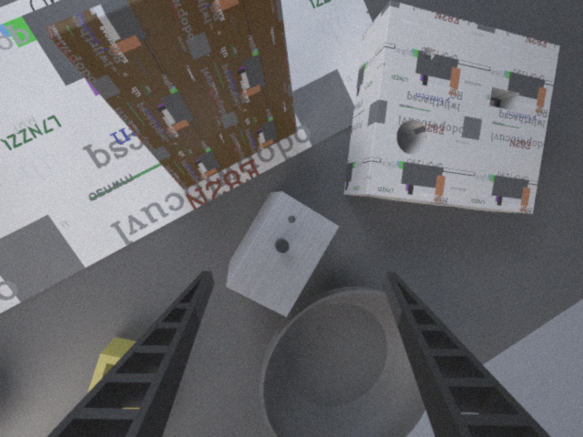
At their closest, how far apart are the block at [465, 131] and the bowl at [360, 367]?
0.080 m
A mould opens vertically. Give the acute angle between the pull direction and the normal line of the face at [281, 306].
0°
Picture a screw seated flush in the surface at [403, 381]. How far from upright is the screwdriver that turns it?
50°
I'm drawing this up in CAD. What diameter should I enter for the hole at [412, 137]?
0.028 m
